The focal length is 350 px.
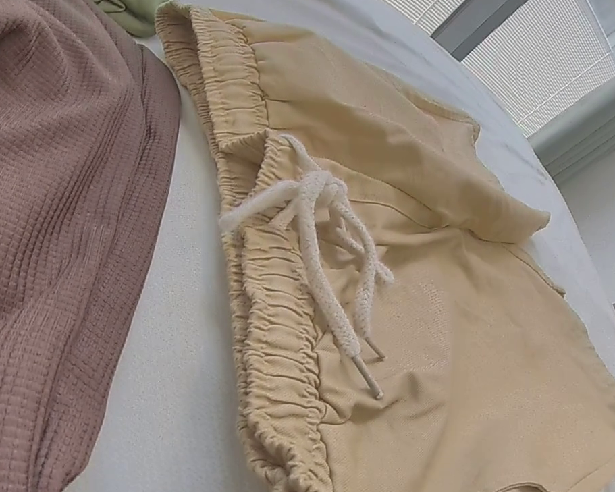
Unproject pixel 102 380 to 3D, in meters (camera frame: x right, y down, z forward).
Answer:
(-0.063, 0.038, 0.090)

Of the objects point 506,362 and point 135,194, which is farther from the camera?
point 506,362

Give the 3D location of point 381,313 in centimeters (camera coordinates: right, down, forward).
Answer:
(3.9, 3.5, 18.1)

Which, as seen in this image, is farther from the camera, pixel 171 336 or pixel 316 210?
pixel 316 210

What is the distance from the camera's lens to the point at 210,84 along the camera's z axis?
0.566 feet

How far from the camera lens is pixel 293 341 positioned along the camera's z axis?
0.120 meters

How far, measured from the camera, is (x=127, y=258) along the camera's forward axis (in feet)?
0.403

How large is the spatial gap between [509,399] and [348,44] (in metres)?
0.443

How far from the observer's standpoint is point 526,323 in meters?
0.303

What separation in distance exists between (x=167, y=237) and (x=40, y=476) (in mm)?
106

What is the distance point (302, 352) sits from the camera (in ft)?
0.391

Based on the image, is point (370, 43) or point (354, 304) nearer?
point (354, 304)

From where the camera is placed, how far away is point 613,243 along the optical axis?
1551 millimetres

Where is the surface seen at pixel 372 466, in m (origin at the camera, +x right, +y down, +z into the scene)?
(0.028, 0.089, 0.123)

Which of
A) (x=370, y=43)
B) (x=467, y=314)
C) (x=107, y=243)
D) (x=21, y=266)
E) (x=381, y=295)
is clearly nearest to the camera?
(x=21, y=266)

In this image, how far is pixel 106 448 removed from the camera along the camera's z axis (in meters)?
0.085

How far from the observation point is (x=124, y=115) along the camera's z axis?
0.476ft

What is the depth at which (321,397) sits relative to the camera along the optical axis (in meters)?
0.119

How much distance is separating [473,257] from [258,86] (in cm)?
21.7

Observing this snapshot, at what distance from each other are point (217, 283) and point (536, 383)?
10.81 inches

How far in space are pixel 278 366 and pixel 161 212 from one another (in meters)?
0.085

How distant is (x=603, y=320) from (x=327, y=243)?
778 millimetres

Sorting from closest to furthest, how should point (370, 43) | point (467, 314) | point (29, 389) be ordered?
point (29, 389), point (467, 314), point (370, 43)
